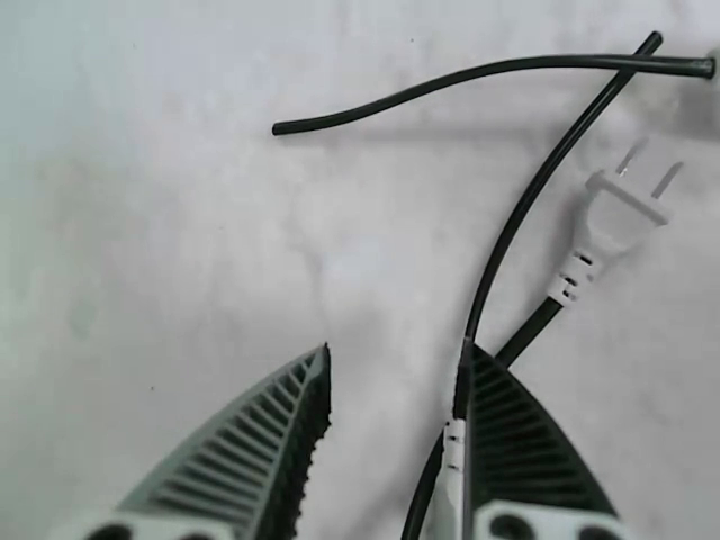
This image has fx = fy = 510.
**Is the camera closer to the spot at (70, 152) than to the loose white plug near (614, 208)? Format: JSON**
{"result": false}

**What's the distance to the spot at (430, 96) from the camera position? Use mm. Format: JSON**
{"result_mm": 167}

**Say the depth of the spot at (15, 221). Use mm. Format: JSON**
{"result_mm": 186}

